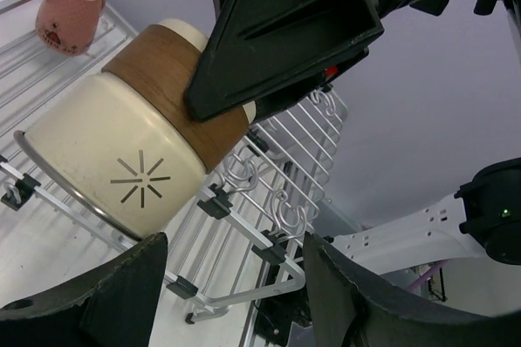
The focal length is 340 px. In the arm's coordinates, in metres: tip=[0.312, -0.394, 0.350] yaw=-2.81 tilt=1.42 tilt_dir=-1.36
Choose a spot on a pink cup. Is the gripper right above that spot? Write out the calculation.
Pink cup: at (69, 11)
Going straight down, the gripper lands at: (51, 341)
Error right in the image ≈ -0.103 m, ignoring height (the point only appears right of the landing spot because of the viewpoint)
Error up in the image ≈ 0.341 m
Image right, in the arm's axes = (cos(yaw), sin(yaw)) = (cos(-2.81), sin(-2.81)) = (-0.946, -0.326)
Image up, in the arm's axes = (-sin(yaw), cos(yaw)) = (0.326, -0.946)
Move = error right * image right + error up * image up = -0.103 * (-0.946, -0.326) + 0.341 * (0.326, -0.946) = (0.209, -0.289) m
Target = tip + move = (0.312, -0.394) + (0.209, -0.289) = (0.521, -0.683) m
Length of the move = sqrt(0.209^2 + (-0.289)^2) = 0.357 m
Lined up (within 0.02 m)? 0.357 >= 0.02, so no
